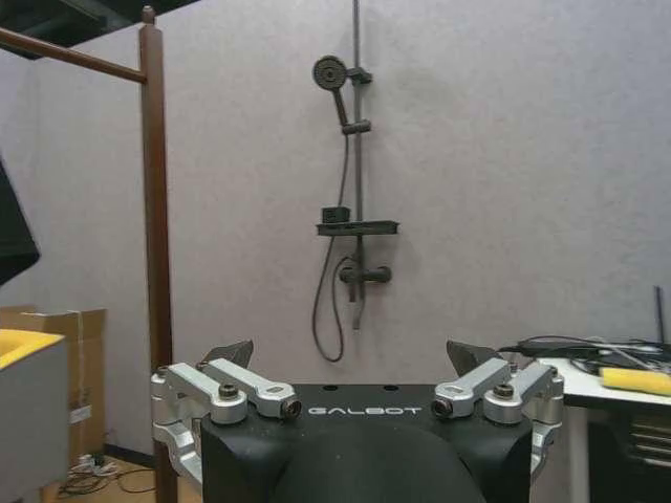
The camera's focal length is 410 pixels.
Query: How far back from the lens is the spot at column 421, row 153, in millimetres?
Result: It's roughly 1429 mm from the lens.
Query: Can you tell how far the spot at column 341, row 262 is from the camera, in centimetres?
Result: 152.1 cm, roughly.
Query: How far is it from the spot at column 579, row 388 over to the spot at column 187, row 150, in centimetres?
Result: Around 173.7 cm.
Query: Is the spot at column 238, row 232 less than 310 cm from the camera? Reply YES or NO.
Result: YES
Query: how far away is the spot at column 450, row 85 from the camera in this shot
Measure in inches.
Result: Around 54.6 in.
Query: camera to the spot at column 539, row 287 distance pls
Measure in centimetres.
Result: Roughly 127.7 cm from the viewpoint.
